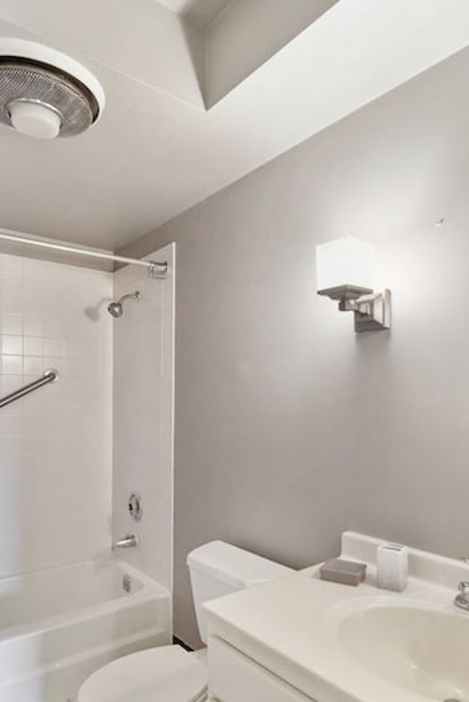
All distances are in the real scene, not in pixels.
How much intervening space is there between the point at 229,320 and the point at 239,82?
859 millimetres

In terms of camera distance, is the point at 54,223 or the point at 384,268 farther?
the point at 54,223

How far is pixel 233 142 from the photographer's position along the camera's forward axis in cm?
166

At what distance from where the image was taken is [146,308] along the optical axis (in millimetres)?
2553

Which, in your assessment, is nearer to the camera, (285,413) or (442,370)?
(442,370)

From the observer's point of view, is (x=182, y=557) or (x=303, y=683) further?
(x=182, y=557)

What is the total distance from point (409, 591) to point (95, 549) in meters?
2.13

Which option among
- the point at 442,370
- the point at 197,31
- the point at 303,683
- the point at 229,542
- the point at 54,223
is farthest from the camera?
the point at 54,223

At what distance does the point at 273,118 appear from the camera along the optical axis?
1503mm

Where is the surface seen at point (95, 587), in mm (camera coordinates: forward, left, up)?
(2569, 747, -1290)

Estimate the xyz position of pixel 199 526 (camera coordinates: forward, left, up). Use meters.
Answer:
(2.02, 0.14, -0.75)

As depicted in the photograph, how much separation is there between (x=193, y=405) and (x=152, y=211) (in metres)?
0.94

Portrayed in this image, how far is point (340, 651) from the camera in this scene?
2.79 feet

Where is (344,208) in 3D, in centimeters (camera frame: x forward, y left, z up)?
(148, -35, 44)

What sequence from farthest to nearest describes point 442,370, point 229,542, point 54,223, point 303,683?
point 54,223
point 229,542
point 442,370
point 303,683

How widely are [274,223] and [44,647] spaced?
1.96m

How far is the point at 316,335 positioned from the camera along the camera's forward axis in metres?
1.53

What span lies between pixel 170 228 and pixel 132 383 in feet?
2.84

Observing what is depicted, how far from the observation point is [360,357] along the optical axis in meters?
1.39

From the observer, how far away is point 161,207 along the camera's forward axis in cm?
224

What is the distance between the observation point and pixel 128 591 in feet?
8.03

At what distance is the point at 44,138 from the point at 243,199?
2.45 feet

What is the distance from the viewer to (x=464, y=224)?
1.17 metres
